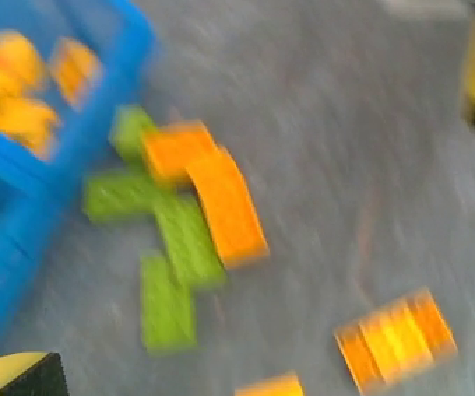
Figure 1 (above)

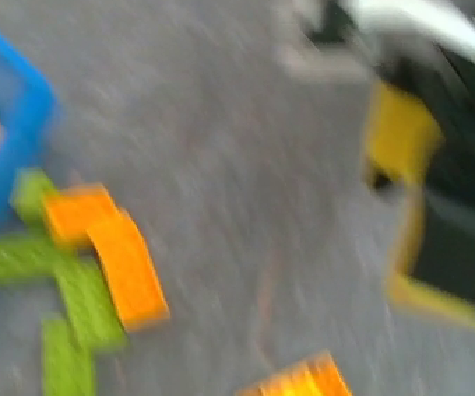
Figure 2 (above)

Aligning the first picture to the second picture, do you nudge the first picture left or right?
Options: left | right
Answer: left
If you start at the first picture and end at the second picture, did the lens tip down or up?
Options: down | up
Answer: up
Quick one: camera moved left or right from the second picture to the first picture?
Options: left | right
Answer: left
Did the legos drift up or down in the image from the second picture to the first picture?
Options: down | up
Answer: up
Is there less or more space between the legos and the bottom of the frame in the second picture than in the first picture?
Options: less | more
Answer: less
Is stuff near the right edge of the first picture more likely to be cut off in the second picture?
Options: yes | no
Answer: no
